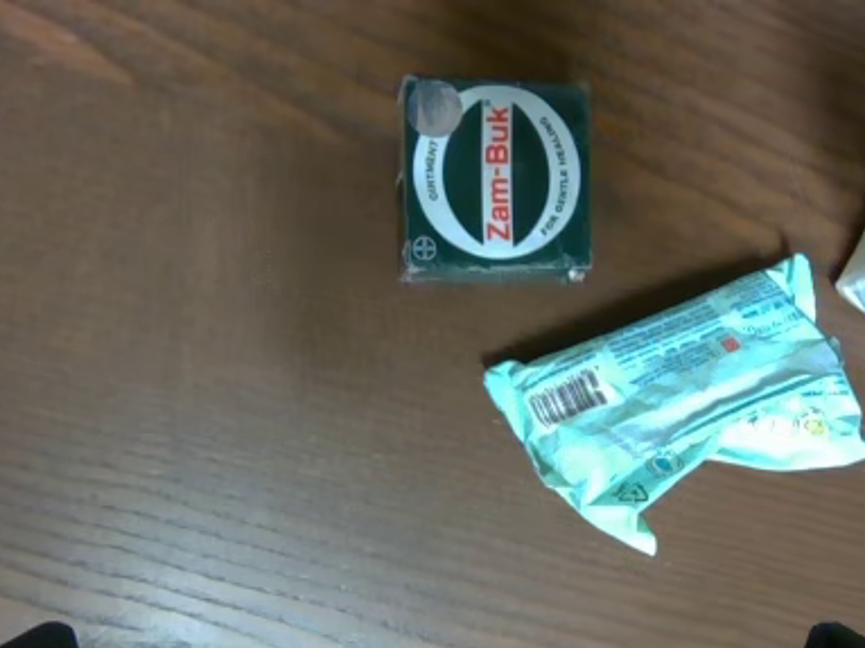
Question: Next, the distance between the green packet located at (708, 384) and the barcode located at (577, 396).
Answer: 43 millimeters

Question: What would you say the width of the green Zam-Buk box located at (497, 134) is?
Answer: 62 millimeters

